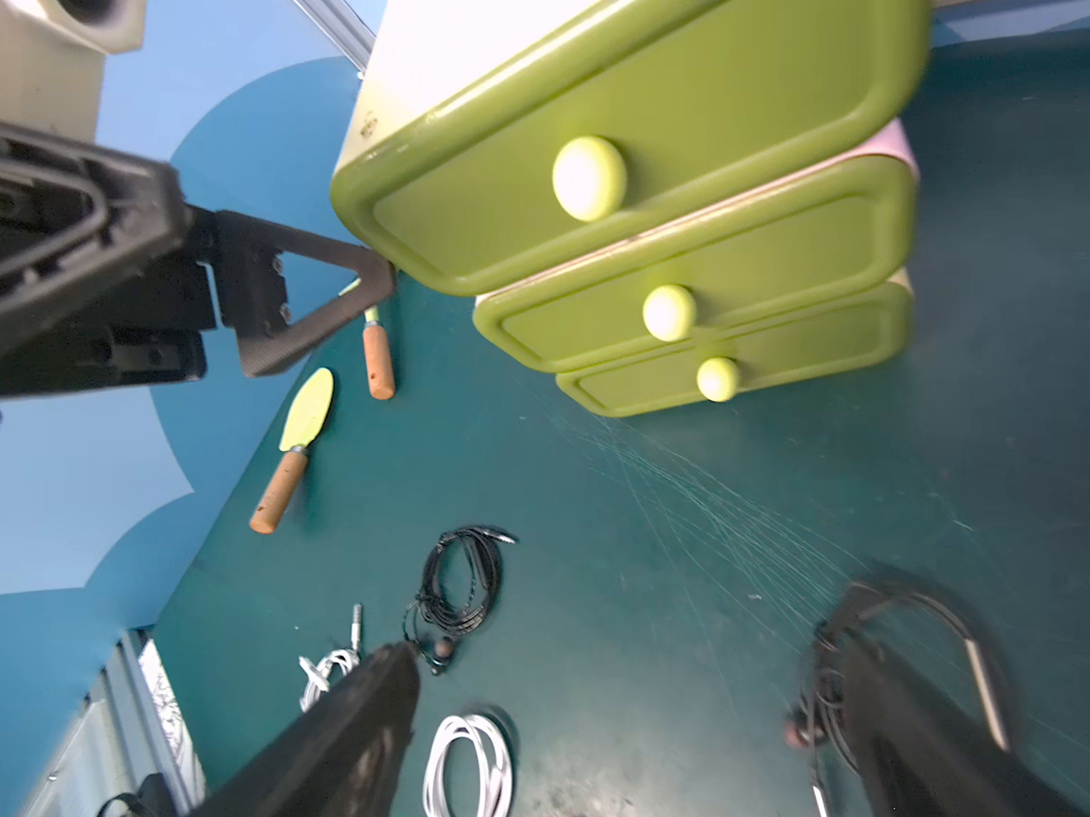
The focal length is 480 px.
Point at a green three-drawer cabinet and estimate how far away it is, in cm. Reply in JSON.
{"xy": [710, 134], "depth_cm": 15.2}
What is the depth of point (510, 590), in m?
0.344
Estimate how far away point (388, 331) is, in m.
0.561
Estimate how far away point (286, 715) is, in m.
0.403
